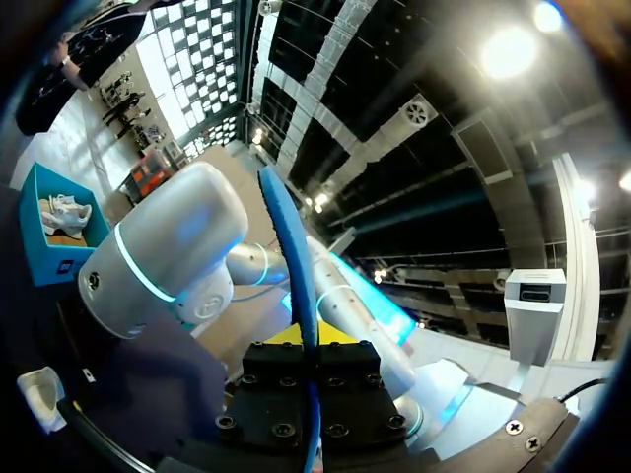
How far away from the viewer does the spot at (394, 115) sit?
Options: 5.8 ft | 12.4 ft | 26.5 ft | 56.6 ft
12.4 ft
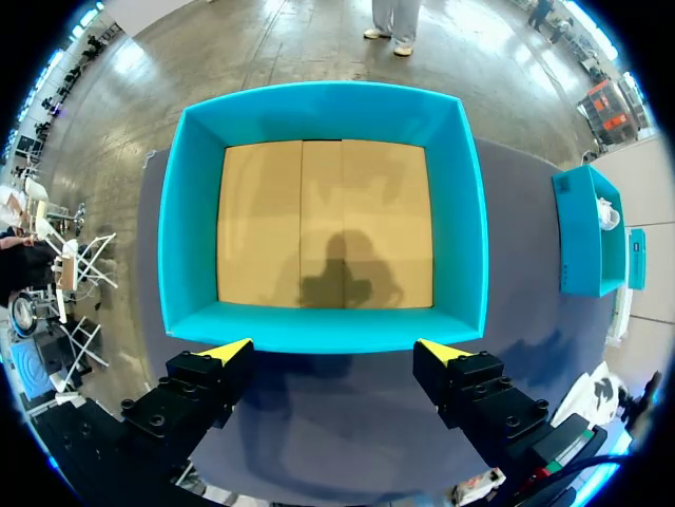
How far away from the viewer does the spot at (167, 314) sit?
Options: 1.3 ft | 0.7 ft | 0.2 ft | 0.3 ft
0.7 ft
